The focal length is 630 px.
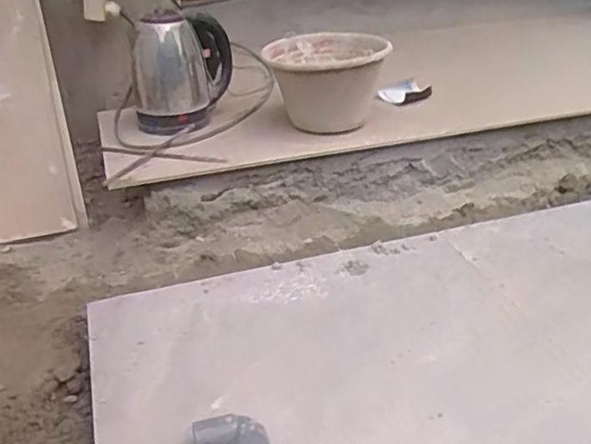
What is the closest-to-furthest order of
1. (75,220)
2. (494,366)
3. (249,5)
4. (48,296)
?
1. (494,366)
2. (48,296)
3. (75,220)
4. (249,5)

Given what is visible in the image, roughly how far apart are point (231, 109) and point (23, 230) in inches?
19.36

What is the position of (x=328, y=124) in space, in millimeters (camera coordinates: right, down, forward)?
(68, -202, 1307)

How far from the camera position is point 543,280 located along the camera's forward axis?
38.50 inches

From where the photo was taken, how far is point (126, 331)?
89.1cm

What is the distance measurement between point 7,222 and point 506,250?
90.9 centimetres

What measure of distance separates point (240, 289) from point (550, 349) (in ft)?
1.476

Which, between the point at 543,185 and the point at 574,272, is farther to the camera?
the point at 543,185

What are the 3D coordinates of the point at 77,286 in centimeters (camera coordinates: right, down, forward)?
(-37.6, 11.1, 110.4)

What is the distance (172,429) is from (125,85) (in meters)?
0.883

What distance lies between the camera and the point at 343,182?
1249 mm

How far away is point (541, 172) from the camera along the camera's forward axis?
54.78 inches

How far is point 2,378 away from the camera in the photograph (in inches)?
35.82

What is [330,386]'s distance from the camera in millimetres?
792

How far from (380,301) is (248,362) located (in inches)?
9.30

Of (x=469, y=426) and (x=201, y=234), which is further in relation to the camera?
(x=201, y=234)

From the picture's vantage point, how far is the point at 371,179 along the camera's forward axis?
126.8 cm

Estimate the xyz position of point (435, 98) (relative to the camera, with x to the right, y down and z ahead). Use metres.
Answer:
(0.324, -0.284, 1.449)

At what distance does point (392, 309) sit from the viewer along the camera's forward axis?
0.927 metres

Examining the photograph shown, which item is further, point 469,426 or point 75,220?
point 75,220

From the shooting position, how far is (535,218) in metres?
1.146

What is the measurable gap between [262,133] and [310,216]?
21.2 cm

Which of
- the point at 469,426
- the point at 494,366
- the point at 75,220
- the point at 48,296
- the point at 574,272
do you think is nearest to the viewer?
the point at 469,426
